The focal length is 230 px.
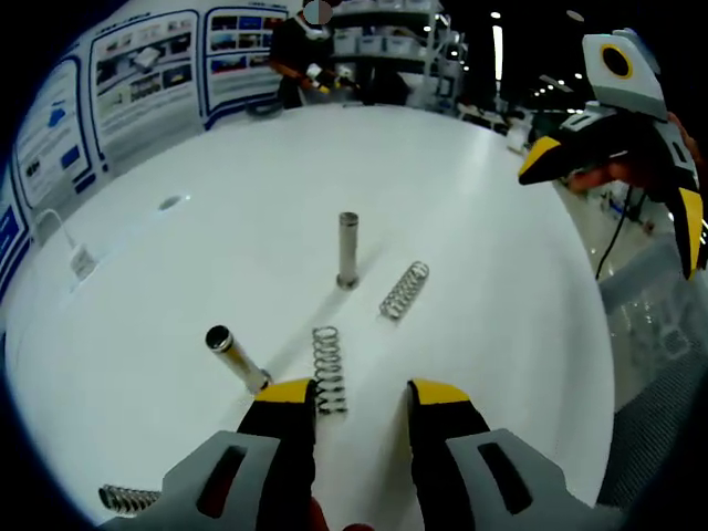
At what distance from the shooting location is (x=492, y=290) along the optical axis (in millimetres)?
178

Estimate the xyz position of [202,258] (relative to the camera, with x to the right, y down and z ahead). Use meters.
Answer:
(-0.143, -0.012, 0.184)

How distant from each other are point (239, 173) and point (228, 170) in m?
0.04

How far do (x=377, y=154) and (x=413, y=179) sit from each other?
0.12 m

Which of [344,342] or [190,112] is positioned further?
[190,112]

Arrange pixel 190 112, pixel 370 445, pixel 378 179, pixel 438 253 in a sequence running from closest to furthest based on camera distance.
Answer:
pixel 370 445
pixel 438 253
pixel 378 179
pixel 190 112

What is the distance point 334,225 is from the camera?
0.742 feet

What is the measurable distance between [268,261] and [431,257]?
0.14 m

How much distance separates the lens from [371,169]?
0.34 m

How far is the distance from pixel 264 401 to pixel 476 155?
652 mm

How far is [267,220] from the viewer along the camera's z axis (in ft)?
0.74

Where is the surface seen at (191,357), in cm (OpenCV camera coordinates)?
(-11.0, 5.7, 11.9)

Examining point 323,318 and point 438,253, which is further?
point 438,253

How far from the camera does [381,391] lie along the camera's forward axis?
12.0 cm

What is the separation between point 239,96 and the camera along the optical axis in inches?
59.51

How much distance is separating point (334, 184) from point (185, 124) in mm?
830

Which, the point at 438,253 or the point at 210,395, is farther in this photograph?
the point at 438,253

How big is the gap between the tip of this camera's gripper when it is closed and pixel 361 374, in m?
0.01

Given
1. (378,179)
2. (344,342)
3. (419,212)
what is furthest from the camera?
(378,179)

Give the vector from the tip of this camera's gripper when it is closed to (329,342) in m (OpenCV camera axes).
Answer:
(-0.021, -0.014, 0.025)

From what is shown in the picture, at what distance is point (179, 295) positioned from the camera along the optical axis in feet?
0.50

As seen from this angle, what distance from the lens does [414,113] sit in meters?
1.03

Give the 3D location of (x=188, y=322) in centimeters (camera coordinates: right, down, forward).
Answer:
(-12.4, 3.8, 13.7)

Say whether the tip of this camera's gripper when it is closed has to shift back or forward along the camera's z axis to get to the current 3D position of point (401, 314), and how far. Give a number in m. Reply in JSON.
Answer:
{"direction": "forward", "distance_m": 0.043}

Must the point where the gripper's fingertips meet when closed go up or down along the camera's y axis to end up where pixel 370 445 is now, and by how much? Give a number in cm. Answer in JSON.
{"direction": "down", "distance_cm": 3.2}

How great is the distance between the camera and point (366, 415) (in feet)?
0.36

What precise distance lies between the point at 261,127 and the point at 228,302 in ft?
2.23
